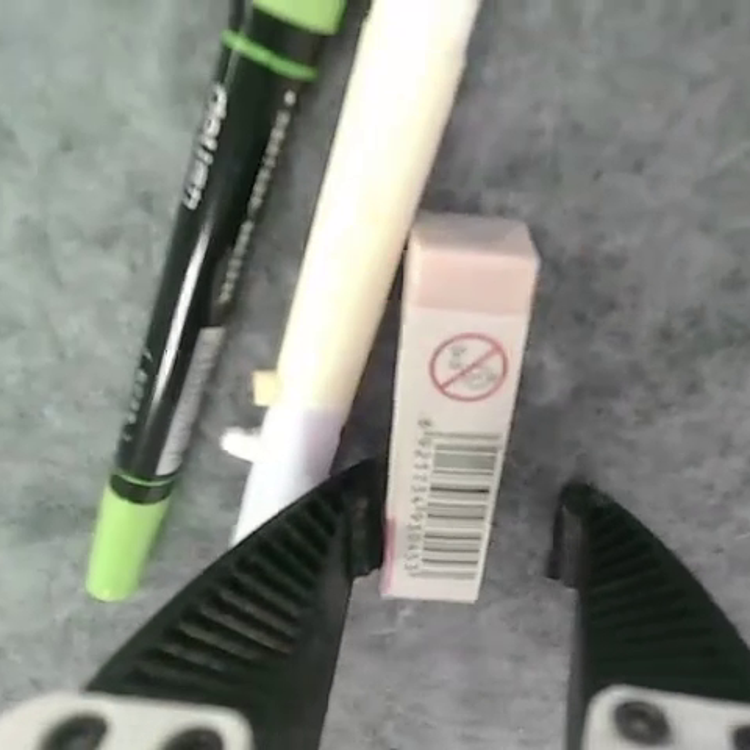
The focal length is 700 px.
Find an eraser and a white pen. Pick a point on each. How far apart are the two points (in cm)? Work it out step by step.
Eraser: pixel (457, 405), depth ≈ 9.2 cm
White pen: pixel (352, 236), depth ≈ 9.1 cm
Gap across the image ≈ 2.6 cm
Depth gap = 9.2 - 9.1 = 0.1 cm
Distance = √(gap across the image² + depth gap²) = √(2.6² + 0.1²) = 2.6 cm
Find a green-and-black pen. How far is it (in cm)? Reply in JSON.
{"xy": [203, 313], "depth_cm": 9.8}
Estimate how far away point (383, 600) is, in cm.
13.6
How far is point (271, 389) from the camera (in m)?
0.104
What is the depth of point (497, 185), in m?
0.096
